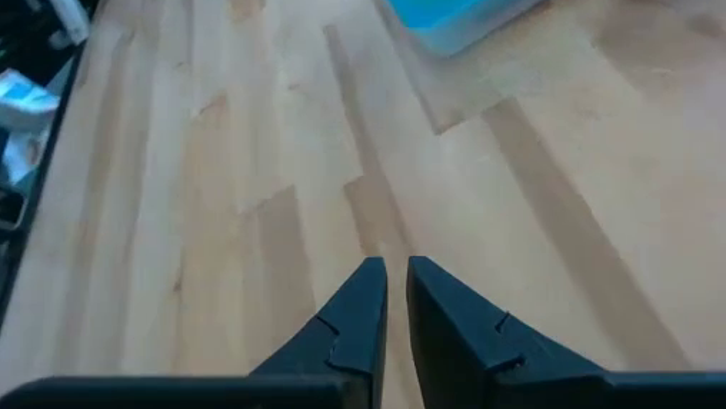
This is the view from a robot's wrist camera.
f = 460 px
- depth at the point at (618, 218): 18cm
- the point at (713, 395) camera depth: 3cm
- estimated depth of the point at (388, 353): 20cm
